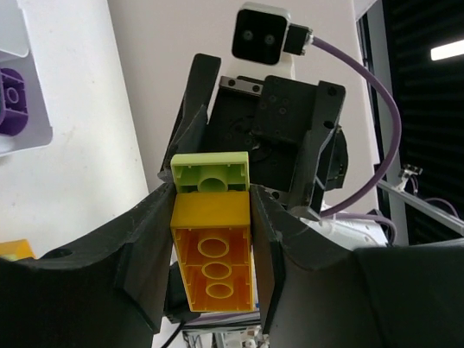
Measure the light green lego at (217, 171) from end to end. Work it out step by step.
Physical size ~ 3.2 cm
Opposite edges: (172, 173), (248, 171)
Size in pixels = sqrt((248 - 172)**2 + (173 - 171)**2) = 76 px
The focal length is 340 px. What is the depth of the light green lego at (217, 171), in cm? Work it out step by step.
Distance from the camera = focal length * physical size / size in pixels = 340 * 3.2 / 76 = 14.3 cm
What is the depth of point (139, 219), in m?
0.099
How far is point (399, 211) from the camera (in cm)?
390.0
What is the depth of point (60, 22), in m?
0.487
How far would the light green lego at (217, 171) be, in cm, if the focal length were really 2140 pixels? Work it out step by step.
Distance from the camera = focal length * physical size / size in pixels = 2140 * 3.2 / 76 = 90.1 cm
